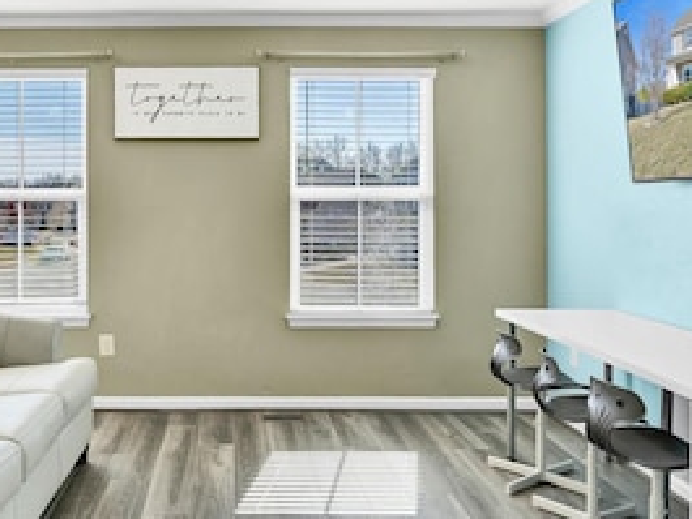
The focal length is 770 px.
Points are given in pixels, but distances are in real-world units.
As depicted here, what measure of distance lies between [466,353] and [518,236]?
786 millimetres

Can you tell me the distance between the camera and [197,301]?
4.63 metres

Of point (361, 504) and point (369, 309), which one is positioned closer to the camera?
point (361, 504)

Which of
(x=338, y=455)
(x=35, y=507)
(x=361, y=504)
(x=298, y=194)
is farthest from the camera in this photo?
(x=298, y=194)

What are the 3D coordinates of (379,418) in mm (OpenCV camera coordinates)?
(164, 919, 4696)

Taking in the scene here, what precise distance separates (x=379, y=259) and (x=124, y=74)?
194 centimetres

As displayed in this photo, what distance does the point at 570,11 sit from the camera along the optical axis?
4499 mm

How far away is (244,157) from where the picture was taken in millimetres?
4608

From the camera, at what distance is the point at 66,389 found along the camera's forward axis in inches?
126

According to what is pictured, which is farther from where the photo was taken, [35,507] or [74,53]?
[74,53]

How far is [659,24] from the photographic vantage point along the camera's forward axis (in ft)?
10.8

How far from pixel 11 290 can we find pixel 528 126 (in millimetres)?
3341

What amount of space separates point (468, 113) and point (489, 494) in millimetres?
2296

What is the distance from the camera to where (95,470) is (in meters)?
3.59

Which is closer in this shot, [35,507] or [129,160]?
[35,507]

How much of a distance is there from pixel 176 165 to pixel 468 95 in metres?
1.84

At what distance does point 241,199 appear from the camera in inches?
182

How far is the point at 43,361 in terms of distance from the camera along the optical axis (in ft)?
11.7

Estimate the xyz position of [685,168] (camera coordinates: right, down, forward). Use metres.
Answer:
(1.32, -0.38, 3.32)

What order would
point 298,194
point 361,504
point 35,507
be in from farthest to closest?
1. point 298,194
2. point 361,504
3. point 35,507

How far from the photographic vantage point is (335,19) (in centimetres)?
460

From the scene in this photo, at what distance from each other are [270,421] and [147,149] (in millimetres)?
1762

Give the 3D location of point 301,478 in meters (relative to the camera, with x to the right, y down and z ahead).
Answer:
(-0.23, 1.00, 3.65)
